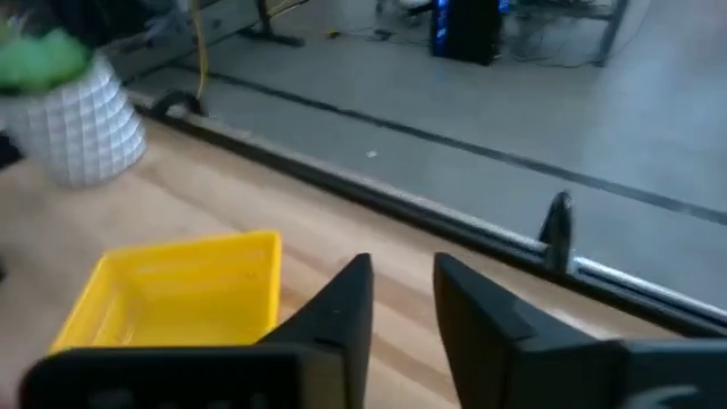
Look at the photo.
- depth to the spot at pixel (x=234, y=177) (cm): 47.8
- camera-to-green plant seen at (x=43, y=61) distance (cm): 40.5
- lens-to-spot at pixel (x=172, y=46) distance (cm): 310.2
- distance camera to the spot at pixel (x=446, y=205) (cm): 162.3
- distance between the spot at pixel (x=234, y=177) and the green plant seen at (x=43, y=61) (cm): 23.4
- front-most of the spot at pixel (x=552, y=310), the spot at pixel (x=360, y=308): spot at pixel (x=360, y=308)
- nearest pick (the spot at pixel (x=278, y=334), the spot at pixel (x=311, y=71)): spot at pixel (x=278, y=334)
